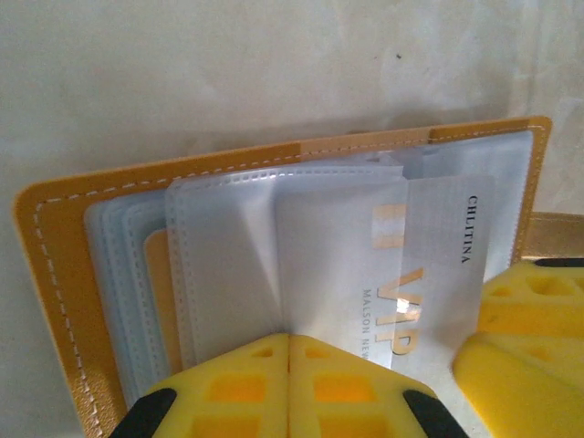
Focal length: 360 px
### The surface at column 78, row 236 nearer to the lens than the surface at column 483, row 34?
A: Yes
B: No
A

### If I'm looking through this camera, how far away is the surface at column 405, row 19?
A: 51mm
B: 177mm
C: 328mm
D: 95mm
D

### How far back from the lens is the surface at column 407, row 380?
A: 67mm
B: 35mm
A

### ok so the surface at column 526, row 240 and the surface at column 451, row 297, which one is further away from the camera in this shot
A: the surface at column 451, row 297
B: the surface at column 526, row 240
B

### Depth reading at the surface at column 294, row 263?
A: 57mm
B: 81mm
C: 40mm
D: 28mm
B

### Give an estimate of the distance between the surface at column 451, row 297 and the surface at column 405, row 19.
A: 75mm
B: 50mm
A

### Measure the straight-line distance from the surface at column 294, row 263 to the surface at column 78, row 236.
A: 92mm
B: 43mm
B

